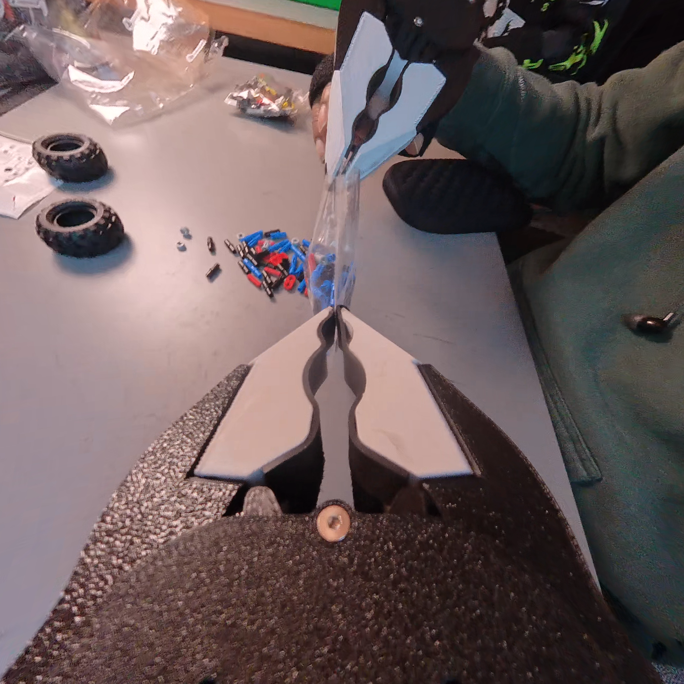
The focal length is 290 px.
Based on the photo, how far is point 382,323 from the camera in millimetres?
247

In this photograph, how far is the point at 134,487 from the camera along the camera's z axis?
6.1cm

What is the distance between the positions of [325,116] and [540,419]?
0.268m

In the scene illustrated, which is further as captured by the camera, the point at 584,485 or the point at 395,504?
the point at 584,485

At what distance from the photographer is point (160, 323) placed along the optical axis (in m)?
0.218

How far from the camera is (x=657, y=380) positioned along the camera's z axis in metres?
0.177

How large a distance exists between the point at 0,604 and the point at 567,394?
34.3cm

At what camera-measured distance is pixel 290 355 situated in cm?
10.1

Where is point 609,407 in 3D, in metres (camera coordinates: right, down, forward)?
(0.177, 0.044, 0.190)

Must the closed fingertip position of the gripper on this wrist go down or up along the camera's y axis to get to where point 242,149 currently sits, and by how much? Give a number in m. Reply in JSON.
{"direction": "up", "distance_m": 0.227}

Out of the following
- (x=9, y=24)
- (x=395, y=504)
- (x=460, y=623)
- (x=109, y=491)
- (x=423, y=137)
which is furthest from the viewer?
(x=9, y=24)

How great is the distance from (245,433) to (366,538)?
0.127 ft

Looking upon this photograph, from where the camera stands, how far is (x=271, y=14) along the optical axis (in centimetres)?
45.9

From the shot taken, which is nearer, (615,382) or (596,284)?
(615,382)

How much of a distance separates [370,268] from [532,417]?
185 mm

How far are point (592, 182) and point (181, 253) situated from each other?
0.440 meters

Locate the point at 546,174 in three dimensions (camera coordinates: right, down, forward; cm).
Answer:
(23.4, -19.2, 32.9)

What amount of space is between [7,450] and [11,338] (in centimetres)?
8.0

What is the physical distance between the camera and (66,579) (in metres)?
0.138

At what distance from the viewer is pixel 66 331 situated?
0.204 metres

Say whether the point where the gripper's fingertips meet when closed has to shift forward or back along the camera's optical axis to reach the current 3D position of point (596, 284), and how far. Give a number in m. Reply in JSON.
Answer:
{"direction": "forward", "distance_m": 0.070}

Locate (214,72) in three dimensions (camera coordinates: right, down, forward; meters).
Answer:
(-0.206, -0.437, 0.465)

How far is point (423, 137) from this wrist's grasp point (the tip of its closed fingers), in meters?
0.170

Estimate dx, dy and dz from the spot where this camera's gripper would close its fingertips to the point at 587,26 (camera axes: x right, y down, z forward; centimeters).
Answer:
(59.6, -75.0, 54.4)

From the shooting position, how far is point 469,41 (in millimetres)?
184

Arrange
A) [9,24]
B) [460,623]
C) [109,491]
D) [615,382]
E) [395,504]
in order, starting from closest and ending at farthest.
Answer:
[460,623], [395,504], [109,491], [615,382], [9,24]

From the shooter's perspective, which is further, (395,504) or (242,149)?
(242,149)
